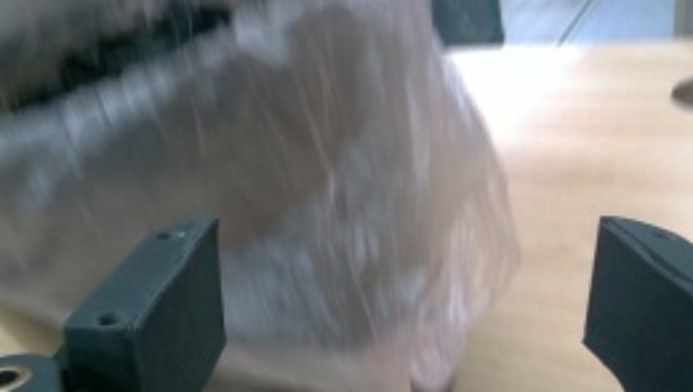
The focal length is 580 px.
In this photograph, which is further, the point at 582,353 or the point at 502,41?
the point at 502,41

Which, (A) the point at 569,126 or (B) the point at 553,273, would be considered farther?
(A) the point at 569,126

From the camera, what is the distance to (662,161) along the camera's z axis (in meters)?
0.306

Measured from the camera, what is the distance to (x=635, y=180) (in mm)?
298

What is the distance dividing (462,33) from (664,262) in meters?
1.811

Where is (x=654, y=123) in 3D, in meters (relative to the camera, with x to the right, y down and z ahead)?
(0.180, -0.042, 0.336)

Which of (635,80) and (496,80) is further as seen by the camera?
(496,80)

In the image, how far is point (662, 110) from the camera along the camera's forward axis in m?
0.346

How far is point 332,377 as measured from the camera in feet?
0.496

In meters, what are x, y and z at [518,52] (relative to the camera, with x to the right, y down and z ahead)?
(0.142, -0.118, 0.478)

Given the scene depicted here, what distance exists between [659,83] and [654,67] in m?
0.026

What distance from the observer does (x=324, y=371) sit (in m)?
0.150

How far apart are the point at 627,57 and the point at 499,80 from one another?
91 mm

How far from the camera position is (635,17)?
2051mm

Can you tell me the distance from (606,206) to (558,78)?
160mm

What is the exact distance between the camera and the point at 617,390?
20.3 cm

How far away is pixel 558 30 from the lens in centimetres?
213.7
